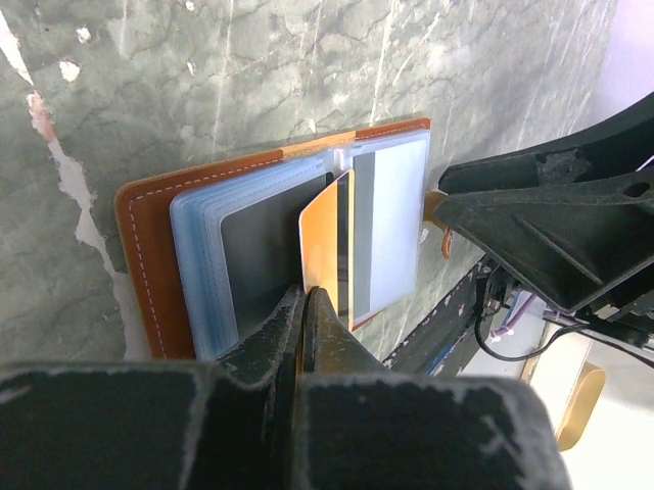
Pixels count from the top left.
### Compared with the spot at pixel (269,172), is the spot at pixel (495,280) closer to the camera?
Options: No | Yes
No

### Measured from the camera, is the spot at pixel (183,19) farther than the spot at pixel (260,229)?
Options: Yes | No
No

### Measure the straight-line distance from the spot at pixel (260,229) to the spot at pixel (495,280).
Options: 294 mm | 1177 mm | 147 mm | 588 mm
294 mm

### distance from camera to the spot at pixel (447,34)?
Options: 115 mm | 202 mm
202 mm

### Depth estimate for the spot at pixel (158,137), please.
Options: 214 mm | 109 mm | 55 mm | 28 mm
109 mm

